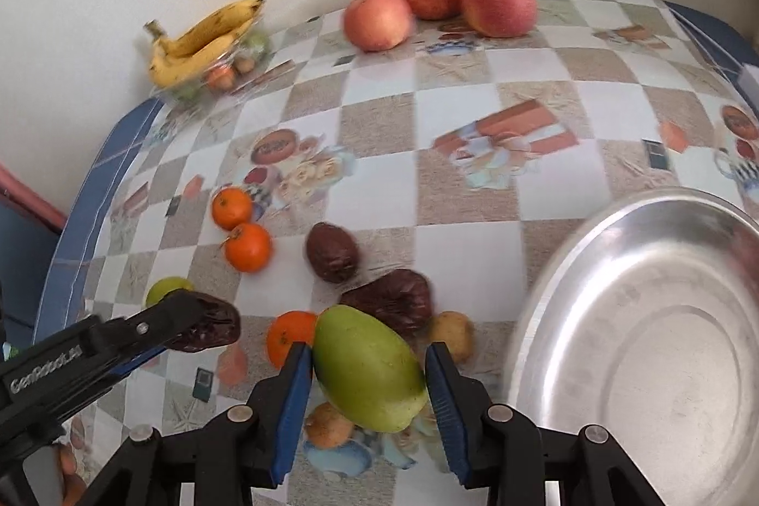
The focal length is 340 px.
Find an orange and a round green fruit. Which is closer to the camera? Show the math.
Orange: pixel (292, 327), depth ≈ 17.8 cm
Round green fruit: pixel (368, 371), depth ≈ 10.7 cm
Compare the depths: 10.7 < 17.8
Closer: round green fruit
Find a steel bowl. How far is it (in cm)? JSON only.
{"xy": [613, 356], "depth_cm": 13.9}
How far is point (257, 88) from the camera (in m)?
0.352
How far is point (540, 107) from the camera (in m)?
0.204
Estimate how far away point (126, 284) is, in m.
0.305
